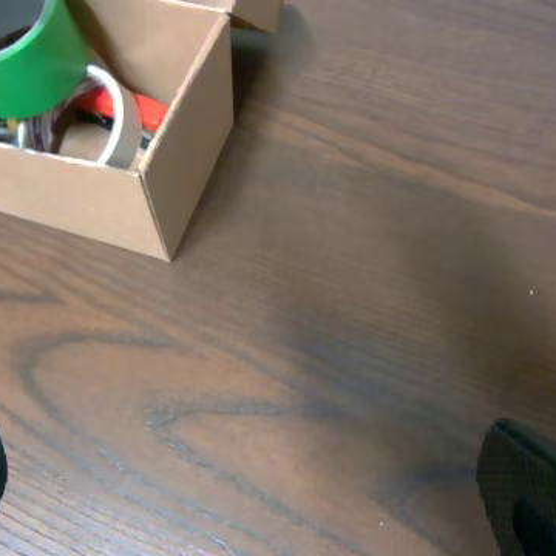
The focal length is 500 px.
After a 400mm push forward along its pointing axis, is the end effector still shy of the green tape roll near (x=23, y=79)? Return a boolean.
False
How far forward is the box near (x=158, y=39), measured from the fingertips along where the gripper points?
Approximately 316mm.
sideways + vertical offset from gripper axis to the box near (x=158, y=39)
Left by 58mm, up by 77mm.
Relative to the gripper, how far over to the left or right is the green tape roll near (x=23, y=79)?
Left by 131mm.
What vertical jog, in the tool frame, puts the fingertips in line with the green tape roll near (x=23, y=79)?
Up by 54mm.
